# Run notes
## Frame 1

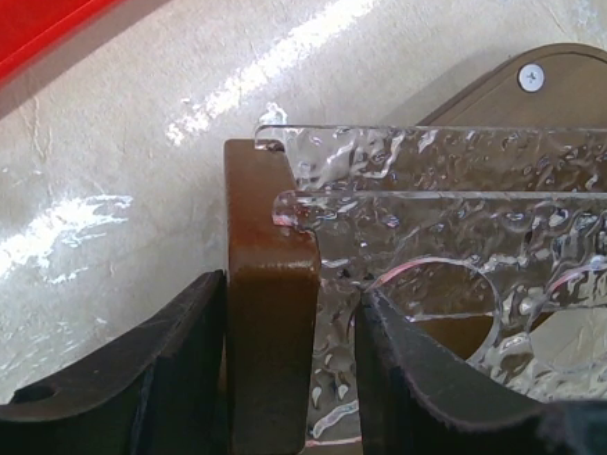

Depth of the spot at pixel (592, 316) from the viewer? About 0.146 meters
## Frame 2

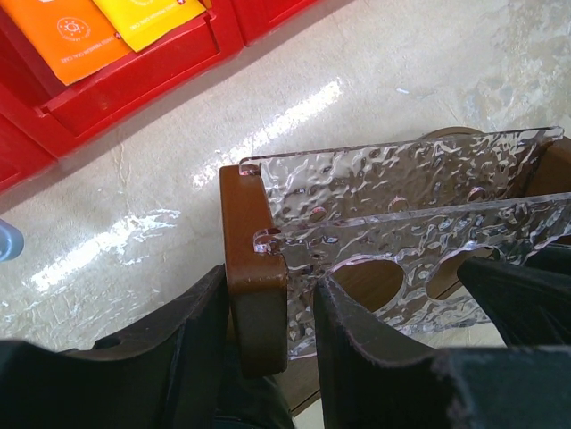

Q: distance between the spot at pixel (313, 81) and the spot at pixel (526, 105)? About 0.177 meters
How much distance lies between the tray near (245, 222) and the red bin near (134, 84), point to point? About 0.110 meters
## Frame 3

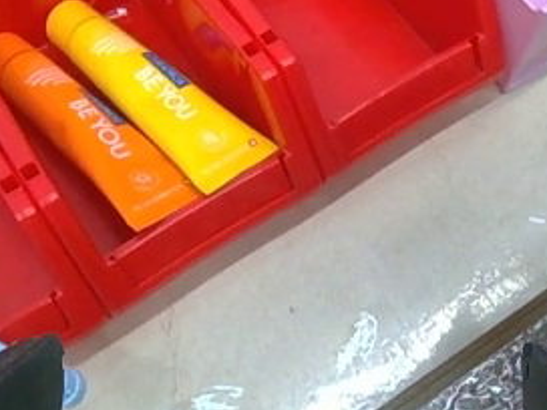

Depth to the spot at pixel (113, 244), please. About 0.399 meters
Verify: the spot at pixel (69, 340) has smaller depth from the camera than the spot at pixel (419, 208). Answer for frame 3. Yes
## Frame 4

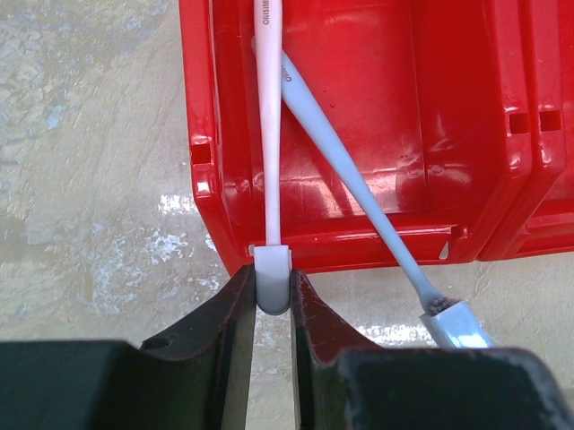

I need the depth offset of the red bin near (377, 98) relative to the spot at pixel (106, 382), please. About 0.162 meters
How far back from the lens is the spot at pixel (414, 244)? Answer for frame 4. About 0.160 meters
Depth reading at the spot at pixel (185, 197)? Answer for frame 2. About 0.225 meters
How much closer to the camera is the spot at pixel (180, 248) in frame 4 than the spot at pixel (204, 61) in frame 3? 0.215 meters
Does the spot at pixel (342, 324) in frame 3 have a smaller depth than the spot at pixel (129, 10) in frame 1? No
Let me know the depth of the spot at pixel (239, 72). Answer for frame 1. About 0.228 meters
